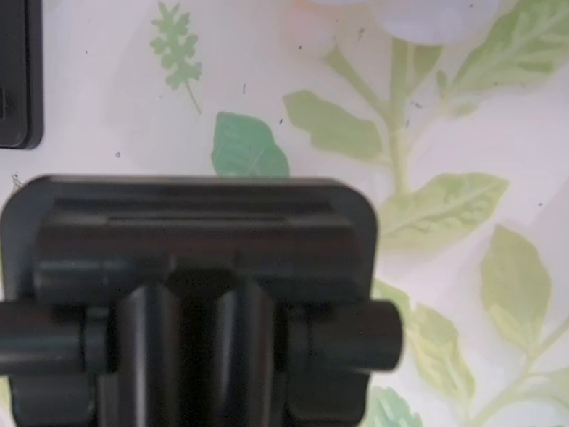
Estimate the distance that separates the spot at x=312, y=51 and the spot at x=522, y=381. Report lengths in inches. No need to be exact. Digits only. 6
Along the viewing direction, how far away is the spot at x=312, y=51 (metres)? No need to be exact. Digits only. 0.22
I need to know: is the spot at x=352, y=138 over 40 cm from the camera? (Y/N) N
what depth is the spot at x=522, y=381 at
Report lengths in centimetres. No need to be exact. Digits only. 23
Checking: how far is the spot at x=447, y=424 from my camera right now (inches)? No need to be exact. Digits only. 9
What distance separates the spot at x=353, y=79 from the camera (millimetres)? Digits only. 220
